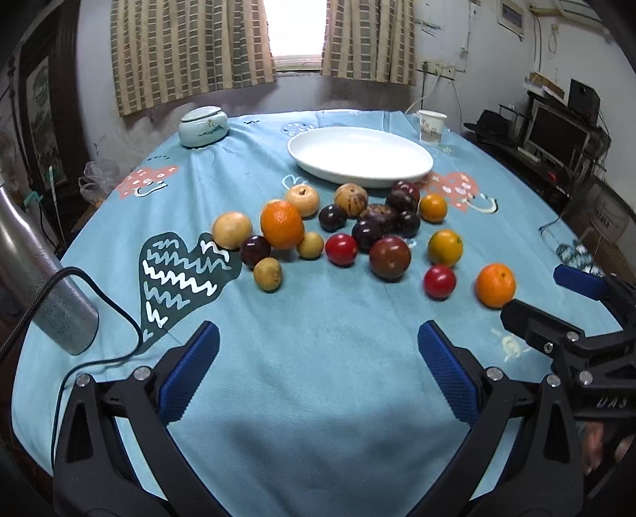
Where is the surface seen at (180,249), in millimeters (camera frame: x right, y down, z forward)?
(-159, -3, 252)

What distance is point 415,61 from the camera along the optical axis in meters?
0.920

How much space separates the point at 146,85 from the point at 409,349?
1382 mm

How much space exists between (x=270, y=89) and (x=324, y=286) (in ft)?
3.825

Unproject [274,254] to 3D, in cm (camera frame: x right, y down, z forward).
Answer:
(-4.6, 0.2, 25.3)

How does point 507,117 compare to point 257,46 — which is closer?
point 257,46

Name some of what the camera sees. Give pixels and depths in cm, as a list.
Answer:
- empty white plate (360, 156): 43.0 cm

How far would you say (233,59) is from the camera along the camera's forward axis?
78.8 centimetres

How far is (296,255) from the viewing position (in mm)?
253

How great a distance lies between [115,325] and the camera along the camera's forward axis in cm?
17.8

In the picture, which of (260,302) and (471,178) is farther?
(471,178)

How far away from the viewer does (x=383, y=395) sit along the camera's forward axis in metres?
0.146

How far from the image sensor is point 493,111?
1.047 metres

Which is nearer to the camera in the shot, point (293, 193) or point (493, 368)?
point (493, 368)

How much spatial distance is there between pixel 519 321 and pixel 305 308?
16.2 cm

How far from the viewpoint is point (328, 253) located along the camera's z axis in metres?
0.235

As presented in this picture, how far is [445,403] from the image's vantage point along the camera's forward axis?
13.5cm

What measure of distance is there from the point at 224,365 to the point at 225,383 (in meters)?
0.015
